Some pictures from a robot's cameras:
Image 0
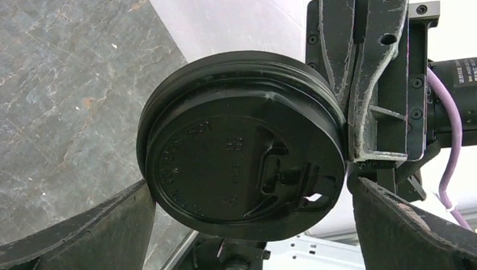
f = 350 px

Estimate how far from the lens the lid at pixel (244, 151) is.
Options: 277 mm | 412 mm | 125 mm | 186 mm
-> 125 mm
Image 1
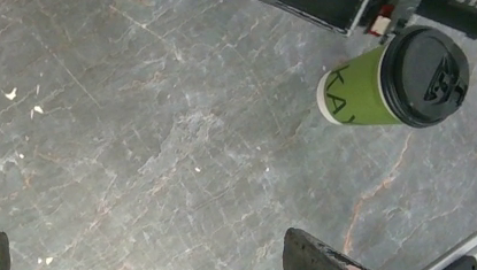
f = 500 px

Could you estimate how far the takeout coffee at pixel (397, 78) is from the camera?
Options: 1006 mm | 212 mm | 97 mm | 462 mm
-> 462 mm
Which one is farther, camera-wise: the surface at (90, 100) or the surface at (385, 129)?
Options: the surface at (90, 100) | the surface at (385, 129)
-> the surface at (385, 129)
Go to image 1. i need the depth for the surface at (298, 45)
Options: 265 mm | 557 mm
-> 557 mm
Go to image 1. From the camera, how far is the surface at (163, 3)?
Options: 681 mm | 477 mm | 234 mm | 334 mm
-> 477 mm
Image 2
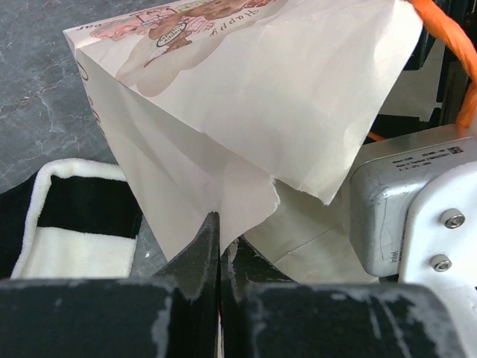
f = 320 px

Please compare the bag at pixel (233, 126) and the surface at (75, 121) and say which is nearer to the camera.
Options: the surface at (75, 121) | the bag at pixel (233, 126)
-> the bag at pixel (233, 126)
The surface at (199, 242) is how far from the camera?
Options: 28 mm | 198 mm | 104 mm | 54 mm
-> 104 mm
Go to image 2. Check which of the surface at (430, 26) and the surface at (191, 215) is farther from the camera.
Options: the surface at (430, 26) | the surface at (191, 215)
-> the surface at (191, 215)
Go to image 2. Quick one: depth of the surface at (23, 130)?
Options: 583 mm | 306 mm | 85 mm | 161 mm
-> 306 mm
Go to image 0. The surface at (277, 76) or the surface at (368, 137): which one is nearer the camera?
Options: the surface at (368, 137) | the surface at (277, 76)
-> the surface at (277, 76)
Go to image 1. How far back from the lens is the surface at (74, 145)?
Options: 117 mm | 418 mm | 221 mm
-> 418 mm
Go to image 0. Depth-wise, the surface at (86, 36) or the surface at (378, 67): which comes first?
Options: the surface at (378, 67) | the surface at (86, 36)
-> the surface at (378, 67)
